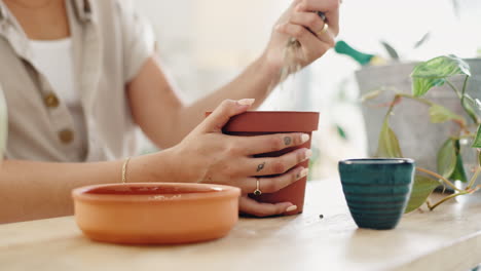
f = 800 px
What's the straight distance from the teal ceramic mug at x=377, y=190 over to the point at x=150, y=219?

23.5 centimetres

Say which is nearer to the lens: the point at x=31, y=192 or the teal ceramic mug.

The teal ceramic mug

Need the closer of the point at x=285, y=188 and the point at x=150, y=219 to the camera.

The point at x=150, y=219

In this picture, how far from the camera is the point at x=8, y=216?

109.4 centimetres

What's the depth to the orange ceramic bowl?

74.8 centimetres

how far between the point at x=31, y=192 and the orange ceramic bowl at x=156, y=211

39.6 centimetres

